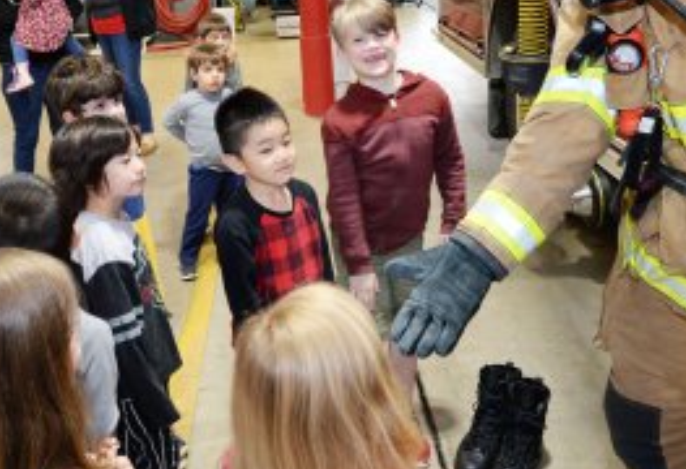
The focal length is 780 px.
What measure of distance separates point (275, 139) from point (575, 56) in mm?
887

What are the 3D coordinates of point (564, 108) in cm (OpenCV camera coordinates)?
(51, -30, 184)

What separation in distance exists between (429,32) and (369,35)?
989cm

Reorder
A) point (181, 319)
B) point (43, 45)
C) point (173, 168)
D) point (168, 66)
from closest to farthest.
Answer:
point (181, 319)
point (43, 45)
point (173, 168)
point (168, 66)

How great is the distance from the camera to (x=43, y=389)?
133 cm

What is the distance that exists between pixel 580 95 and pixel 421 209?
1.05 m

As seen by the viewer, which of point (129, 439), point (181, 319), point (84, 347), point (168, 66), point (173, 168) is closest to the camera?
point (84, 347)

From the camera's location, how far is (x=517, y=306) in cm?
392

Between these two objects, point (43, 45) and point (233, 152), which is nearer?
point (233, 152)

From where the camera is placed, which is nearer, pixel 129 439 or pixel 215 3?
pixel 129 439

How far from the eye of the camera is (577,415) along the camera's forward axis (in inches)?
123

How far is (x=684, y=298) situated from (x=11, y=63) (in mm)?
4765

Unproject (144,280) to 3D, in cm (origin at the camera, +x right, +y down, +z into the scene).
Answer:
(-59, 13, 231)

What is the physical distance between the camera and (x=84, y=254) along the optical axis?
80.6 inches

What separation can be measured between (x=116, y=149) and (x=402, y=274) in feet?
2.88

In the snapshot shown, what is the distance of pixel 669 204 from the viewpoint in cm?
176

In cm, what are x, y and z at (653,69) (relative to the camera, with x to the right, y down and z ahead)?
(66, -36, 171)

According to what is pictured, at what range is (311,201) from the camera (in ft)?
8.37

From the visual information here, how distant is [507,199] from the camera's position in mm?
1803

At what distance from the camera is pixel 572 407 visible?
3.17 meters

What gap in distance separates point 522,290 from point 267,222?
2042 mm

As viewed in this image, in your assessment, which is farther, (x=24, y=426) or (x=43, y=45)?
(x=43, y=45)

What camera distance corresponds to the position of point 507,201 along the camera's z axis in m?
1.80
